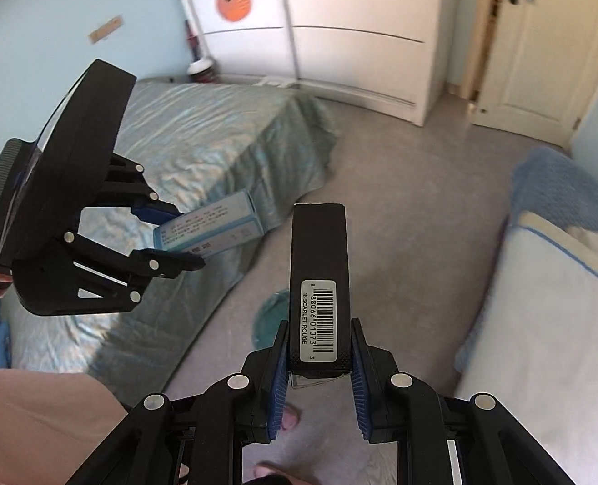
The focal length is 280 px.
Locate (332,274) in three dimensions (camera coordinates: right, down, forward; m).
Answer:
(0.013, 0.013, 0.111)

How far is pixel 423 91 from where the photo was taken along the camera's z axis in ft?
3.867

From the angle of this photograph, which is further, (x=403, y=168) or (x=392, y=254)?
(x=403, y=168)

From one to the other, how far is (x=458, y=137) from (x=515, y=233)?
1.388 meters

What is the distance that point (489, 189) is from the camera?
3.514 ft

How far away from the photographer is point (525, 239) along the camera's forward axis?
0.184m

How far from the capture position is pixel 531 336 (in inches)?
5.74

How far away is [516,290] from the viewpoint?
16.6cm

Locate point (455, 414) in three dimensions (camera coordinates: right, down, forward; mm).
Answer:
(45, 49, 60)

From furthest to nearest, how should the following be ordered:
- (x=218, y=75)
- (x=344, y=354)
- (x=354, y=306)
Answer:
(x=218, y=75), (x=354, y=306), (x=344, y=354)

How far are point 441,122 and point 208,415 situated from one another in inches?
66.78

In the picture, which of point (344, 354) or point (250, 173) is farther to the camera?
point (250, 173)

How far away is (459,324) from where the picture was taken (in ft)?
2.671

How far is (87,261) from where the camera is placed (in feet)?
0.403

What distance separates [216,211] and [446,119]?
5.343ft

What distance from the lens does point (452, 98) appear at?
1472 millimetres

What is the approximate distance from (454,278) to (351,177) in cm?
61.3

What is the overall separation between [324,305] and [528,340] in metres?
0.170

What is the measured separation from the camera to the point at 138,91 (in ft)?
3.916

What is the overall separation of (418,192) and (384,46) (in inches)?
30.71

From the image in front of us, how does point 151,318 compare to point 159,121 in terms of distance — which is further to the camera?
point 159,121

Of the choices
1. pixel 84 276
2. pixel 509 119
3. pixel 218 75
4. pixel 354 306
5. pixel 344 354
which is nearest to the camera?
pixel 344 354

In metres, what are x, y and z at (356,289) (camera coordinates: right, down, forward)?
(0.200, 0.164, 0.947)
